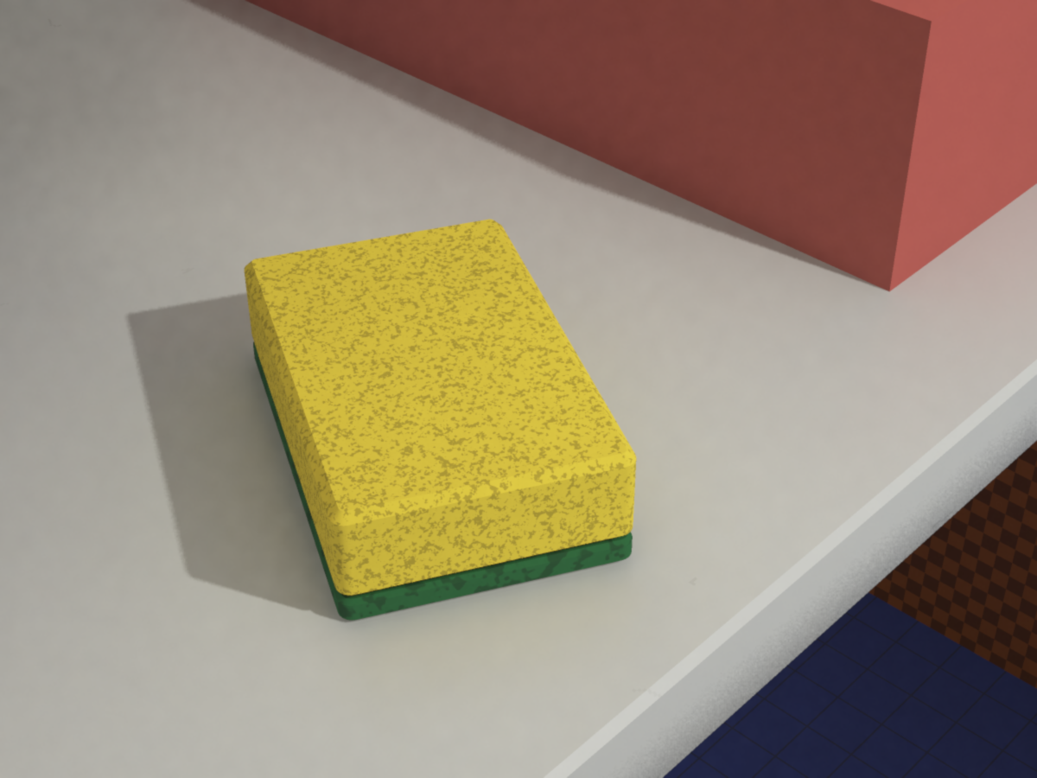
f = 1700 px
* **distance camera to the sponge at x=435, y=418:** 35.0 centimeters
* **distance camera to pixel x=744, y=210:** 46.0 centimeters
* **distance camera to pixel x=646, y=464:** 38.3 centimeters
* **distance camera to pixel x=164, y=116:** 51.3 centimeters
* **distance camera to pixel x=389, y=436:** 34.6 centimeters
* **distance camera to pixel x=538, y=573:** 35.1 centimeters
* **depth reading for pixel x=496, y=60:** 50.2 centimeters
